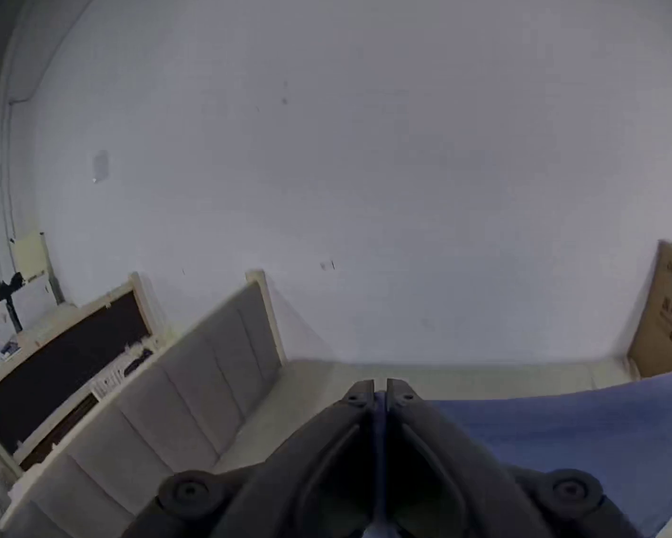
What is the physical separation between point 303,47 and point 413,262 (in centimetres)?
77.8

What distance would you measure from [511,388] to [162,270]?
1.538 meters

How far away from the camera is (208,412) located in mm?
639

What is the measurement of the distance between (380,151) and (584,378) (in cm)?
105.2

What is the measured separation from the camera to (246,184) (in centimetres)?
88.2

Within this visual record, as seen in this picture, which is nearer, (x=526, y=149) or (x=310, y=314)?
(x=526, y=149)

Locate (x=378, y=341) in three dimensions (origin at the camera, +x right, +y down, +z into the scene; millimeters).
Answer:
(152, 263, 949)

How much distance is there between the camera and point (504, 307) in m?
0.764

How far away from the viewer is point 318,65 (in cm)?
67.0

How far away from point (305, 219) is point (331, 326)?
400 millimetres

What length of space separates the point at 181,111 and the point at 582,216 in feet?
4.844

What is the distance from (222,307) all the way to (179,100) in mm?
832

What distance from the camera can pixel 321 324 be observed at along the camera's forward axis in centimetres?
99.6

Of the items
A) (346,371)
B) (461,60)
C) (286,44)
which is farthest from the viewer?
(346,371)

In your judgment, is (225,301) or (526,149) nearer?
(526,149)

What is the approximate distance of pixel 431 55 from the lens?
570 mm

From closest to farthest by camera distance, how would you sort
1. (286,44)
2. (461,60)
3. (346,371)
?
1. (461,60)
2. (286,44)
3. (346,371)

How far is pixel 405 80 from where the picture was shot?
62.2 centimetres

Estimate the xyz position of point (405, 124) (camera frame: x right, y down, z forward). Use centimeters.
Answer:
(18.3, -40.9, 67.3)

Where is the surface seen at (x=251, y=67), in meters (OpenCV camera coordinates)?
(-0.311, -0.669, 0.721)

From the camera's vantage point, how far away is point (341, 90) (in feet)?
2.242

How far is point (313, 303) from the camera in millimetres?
973

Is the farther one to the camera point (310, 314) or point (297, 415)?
point (310, 314)
